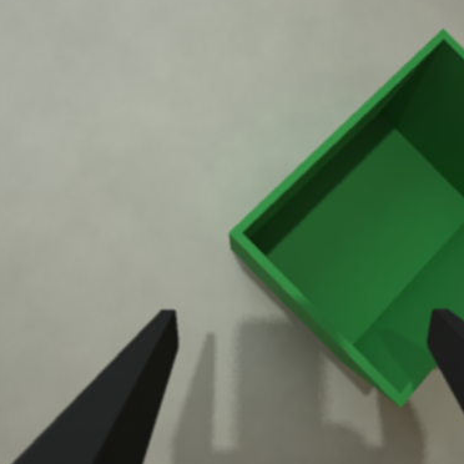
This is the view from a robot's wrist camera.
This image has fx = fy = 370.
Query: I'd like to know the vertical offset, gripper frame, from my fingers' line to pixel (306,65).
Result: Just 3.0 in up.
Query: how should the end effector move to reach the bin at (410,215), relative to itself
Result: Estimate: 2.6 in right, 0.0 in up and 4.0 in forward.
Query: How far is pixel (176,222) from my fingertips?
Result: I'd put it at 4.3 in.
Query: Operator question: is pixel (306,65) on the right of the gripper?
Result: yes
